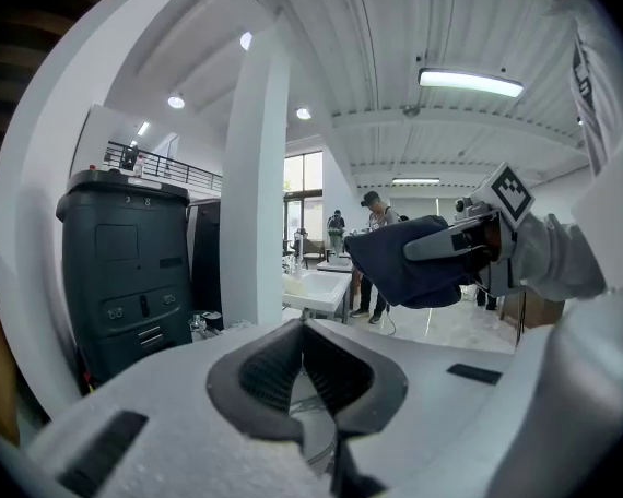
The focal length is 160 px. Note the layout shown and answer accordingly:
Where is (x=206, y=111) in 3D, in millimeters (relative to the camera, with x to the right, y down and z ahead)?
(-2864, -3780, 3158)

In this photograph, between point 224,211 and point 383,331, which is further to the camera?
point 383,331

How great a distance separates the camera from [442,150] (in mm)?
2494

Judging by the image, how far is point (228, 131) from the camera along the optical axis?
66.4 cm

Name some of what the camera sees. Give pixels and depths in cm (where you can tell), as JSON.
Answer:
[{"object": "cloth", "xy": [414, 267], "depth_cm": 19.1}, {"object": "dark bin", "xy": [124, 279]}]

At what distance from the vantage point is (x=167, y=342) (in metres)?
0.512

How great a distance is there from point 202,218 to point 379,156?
368.0 cm

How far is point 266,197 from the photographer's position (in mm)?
662

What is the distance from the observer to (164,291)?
0.527 meters

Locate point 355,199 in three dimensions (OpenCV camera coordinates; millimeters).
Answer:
(1411, -1559, 5007)

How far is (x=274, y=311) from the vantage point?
0.765 meters

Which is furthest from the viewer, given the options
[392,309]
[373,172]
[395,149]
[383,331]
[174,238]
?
[373,172]

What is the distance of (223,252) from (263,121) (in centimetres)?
62.8

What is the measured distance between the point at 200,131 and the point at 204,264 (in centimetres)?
589.2

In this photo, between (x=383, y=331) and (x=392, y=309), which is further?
(x=392, y=309)

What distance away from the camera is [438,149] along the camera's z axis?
2.491 m

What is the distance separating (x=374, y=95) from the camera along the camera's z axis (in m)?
1.518

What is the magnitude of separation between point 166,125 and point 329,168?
17.456ft
